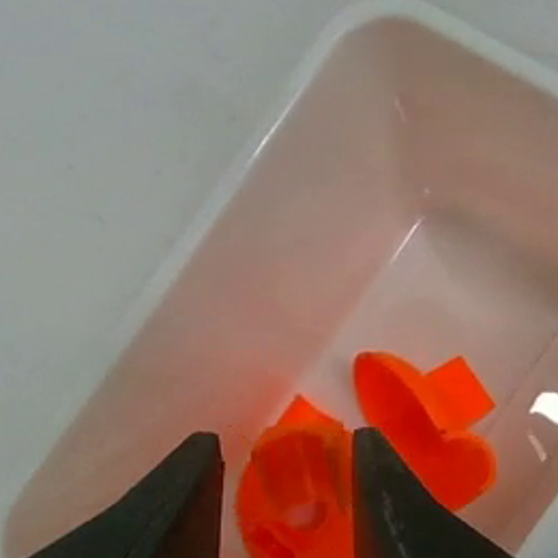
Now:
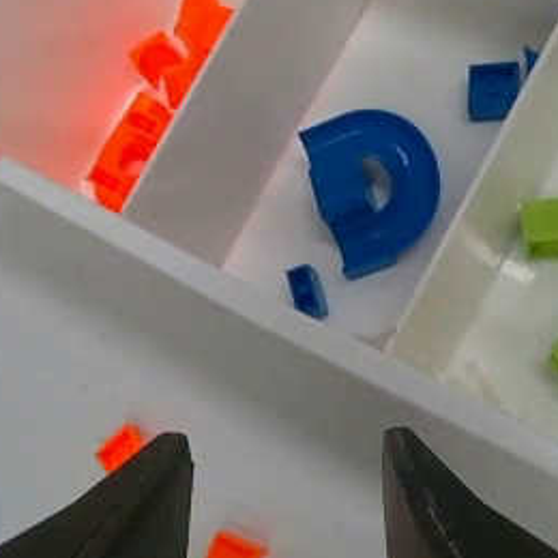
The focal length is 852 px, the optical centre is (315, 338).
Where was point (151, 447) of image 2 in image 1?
on the gripper
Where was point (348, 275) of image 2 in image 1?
out of view
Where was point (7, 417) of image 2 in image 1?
out of view
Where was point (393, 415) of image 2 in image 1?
out of view
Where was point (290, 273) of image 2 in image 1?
out of view
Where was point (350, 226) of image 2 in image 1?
out of view
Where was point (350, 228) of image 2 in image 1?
out of view
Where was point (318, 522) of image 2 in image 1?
out of view
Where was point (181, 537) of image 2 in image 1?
on the gripper
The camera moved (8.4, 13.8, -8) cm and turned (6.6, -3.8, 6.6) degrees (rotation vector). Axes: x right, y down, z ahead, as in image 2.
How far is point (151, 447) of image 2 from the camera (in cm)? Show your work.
Match in image 1: it moves with the camera, so can't triangulate
Estimated depth ≈ 13.5 cm
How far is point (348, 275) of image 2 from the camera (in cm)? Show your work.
Match in image 1: out of view, so can't triangulate
Estimated depth ≈ 27.3 cm
